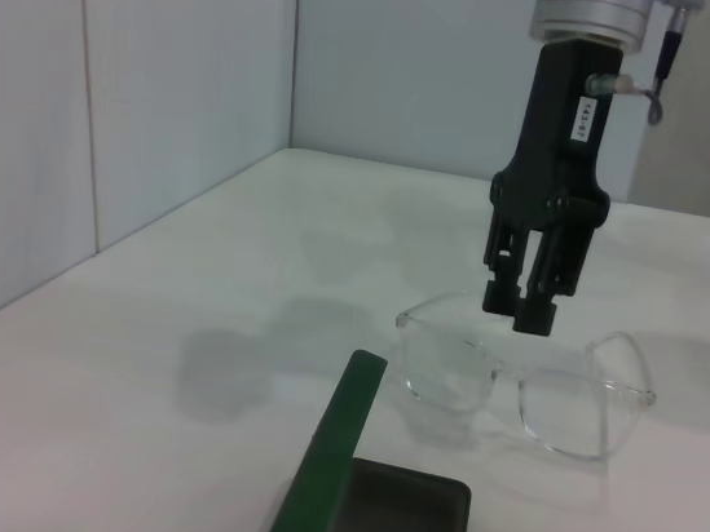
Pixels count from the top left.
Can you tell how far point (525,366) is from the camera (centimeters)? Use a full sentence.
Point (525,366) has a depth from the camera of 52 cm.

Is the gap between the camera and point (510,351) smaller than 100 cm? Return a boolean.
True

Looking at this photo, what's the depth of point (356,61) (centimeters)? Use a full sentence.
Point (356,61) is at a depth of 89 cm.

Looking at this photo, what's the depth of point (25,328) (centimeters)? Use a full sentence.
Relative to the camera, point (25,328) sits at a depth of 51 cm.

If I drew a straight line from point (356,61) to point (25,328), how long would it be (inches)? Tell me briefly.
Straight-line distance, point (356,61) to point (25,328): 20 in.

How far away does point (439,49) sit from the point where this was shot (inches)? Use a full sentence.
Looking through the camera, point (439,49) is about 34 in away.

